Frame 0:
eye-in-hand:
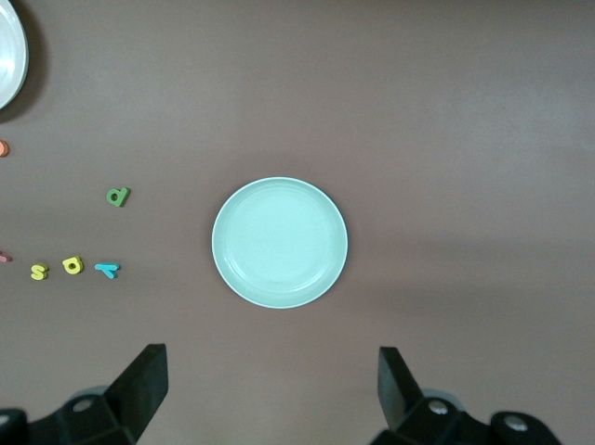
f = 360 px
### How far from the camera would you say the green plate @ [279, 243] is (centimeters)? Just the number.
54.6

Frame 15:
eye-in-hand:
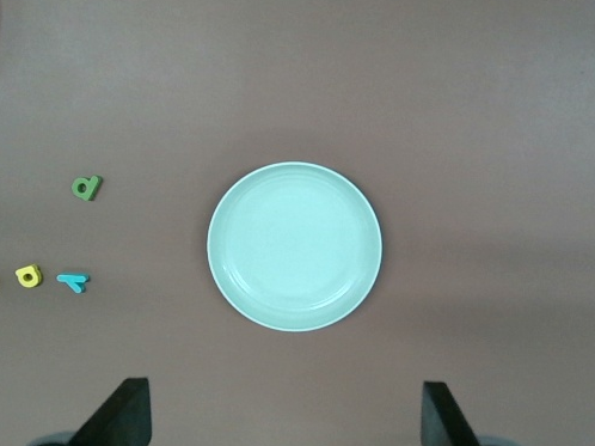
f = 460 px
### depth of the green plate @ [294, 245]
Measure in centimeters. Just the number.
54.7

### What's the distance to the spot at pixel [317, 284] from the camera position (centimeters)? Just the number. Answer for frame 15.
55.4

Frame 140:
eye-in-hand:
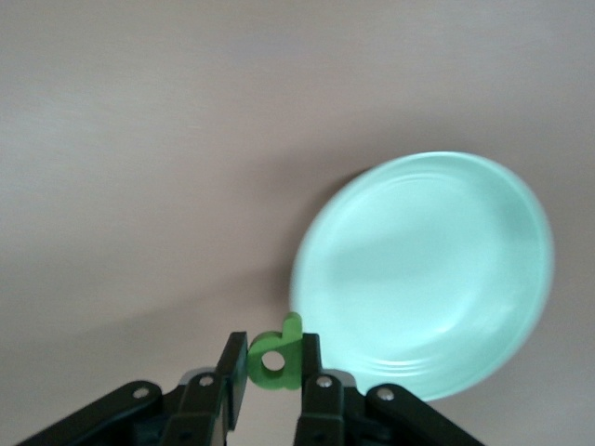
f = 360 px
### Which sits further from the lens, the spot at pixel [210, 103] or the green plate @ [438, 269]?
green plate @ [438, 269]

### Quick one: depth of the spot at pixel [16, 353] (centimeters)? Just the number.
25.9

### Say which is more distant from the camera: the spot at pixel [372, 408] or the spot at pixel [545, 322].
spot at pixel [545, 322]

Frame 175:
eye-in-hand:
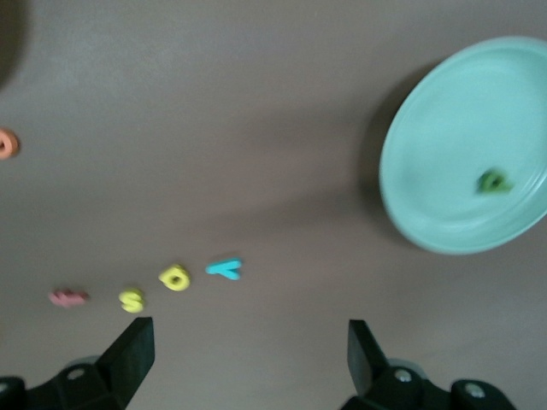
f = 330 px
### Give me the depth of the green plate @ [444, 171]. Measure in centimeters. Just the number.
33.1

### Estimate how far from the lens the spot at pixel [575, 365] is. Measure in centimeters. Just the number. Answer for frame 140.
33.7

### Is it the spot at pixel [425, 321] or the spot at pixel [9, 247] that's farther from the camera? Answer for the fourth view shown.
spot at pixel [425, 321]

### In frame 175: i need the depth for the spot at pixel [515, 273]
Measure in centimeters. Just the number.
39.0

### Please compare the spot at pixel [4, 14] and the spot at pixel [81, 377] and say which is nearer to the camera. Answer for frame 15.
spot at pixel [4, 14]

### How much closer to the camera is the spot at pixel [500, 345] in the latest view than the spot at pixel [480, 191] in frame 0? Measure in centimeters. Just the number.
10.4

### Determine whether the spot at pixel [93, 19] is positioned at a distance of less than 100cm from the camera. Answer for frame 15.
Yes.

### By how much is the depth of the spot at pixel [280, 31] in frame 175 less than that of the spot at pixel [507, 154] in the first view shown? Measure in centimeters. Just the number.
24.3

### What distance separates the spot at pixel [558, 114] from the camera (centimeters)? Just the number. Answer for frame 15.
50.4

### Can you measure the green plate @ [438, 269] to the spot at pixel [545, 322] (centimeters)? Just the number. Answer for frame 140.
12.7

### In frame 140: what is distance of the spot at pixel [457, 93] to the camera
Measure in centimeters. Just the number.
26.2

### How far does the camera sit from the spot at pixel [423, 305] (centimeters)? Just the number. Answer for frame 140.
29.3

